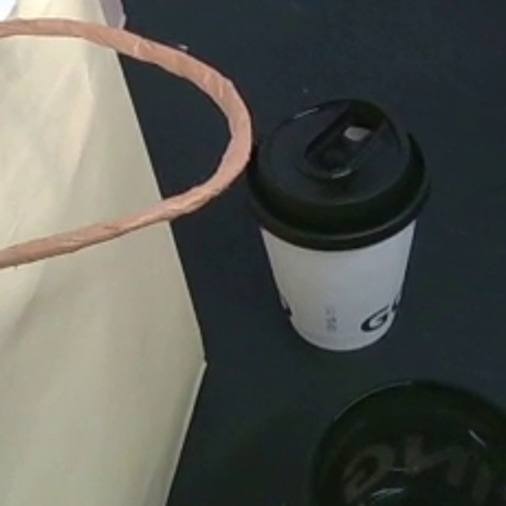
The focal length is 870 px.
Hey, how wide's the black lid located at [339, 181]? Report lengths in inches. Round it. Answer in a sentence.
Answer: The width across the black lid located at [339, 181] works out to 3 inches.
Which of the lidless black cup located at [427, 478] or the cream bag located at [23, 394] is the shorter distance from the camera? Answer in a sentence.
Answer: The lidless black cup located at [427, 478] and the cream bag located at [23, 394] differ in depth, and the closer of them is the cream bag.
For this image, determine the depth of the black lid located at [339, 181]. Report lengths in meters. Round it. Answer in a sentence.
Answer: The depth of the black lid located at [339, 181] is 0.39 meters.
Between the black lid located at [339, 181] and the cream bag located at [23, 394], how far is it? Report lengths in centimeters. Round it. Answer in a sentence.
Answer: The 3D distance between the cream bag located at [23, 394] and the black lid located at [339, 181] comes to 18 centimeters.
